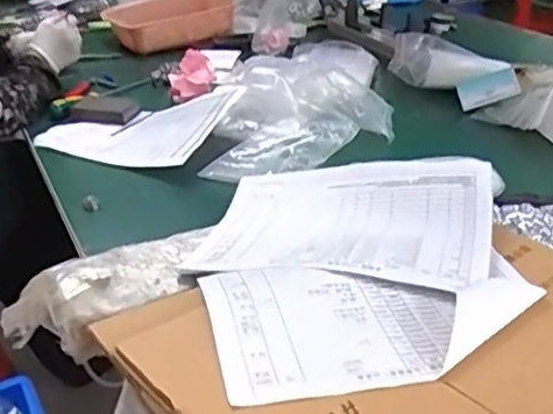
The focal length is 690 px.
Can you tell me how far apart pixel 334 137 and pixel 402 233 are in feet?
1.063

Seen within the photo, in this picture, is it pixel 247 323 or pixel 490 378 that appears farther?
pixel 247 323

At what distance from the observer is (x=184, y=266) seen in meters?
0.684

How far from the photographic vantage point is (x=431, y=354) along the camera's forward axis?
0.521 meters

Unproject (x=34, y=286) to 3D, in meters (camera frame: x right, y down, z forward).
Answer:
(-0.233, 0.077, 0.671)

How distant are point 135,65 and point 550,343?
104.4cm

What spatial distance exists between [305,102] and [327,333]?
0.546 m

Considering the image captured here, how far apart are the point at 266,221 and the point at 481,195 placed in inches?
8.88

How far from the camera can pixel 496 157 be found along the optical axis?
111.2 cm

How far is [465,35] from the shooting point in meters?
1.357

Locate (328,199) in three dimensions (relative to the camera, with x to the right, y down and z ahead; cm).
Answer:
(5.6, -0.8, 73.9)

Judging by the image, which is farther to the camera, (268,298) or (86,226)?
(86,226)

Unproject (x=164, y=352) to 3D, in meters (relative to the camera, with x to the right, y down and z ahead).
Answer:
(-0.083, 0.109, 0.515)

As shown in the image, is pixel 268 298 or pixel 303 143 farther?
pixel 303 143

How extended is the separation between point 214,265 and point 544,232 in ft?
1.238

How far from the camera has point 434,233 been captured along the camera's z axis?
671 millimetres

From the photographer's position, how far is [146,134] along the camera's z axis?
1061 mm

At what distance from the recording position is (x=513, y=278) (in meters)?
0.610

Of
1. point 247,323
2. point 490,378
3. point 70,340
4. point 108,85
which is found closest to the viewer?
point 490,378

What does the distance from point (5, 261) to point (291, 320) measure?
806mm

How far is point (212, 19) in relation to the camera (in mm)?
1425

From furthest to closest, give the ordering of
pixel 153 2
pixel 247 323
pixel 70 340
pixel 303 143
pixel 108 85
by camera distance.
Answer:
pixel 153 2
pixel 108 85
pixel 303 143
pixel 70 340
pixel 247 323

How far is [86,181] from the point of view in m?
0.934
